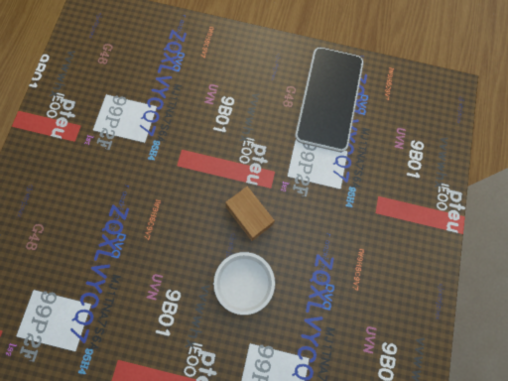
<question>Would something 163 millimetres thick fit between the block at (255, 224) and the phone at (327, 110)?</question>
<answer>nope</answer>
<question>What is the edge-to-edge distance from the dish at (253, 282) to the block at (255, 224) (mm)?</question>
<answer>approx. 17 millimetres</answer>
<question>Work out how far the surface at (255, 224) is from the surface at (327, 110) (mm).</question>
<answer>approx. 191 millimetres</answer>
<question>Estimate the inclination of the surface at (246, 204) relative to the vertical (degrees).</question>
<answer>approx. 90 deg</answer>
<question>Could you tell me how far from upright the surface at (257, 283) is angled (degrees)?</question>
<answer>approx. 90 deg</answer>
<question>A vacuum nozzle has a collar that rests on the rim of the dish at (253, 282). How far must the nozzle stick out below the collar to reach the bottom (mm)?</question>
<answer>approx. 17 millimetres</answer>
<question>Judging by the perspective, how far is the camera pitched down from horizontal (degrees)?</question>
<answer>approx. 75 deg</answer>
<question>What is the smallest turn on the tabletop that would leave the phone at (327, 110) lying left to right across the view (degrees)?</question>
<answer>approx. 77 deg</answer>
